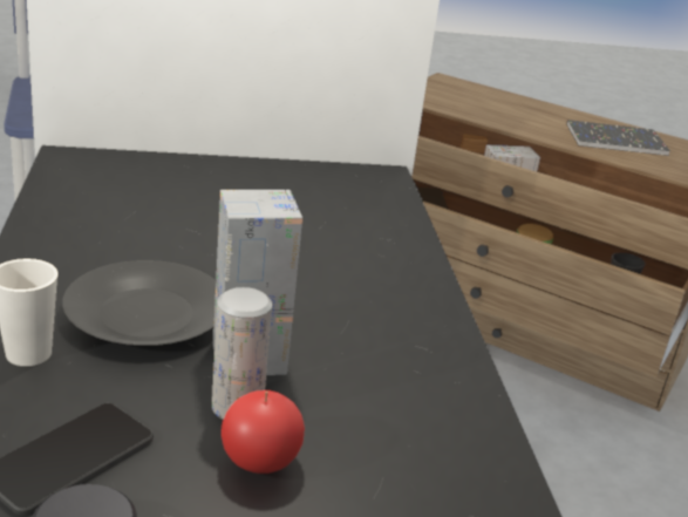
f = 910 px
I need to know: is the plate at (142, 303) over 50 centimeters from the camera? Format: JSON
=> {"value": true}
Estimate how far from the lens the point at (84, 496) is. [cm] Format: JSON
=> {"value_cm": 76.7}
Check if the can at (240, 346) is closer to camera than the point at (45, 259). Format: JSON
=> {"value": true}
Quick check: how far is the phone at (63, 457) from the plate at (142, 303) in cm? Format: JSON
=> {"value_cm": 29.0}
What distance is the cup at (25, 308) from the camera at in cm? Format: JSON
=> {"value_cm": 93.2}
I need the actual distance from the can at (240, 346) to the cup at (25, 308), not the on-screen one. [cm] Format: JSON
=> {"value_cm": 23.5}
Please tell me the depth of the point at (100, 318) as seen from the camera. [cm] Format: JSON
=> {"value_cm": 106.3}
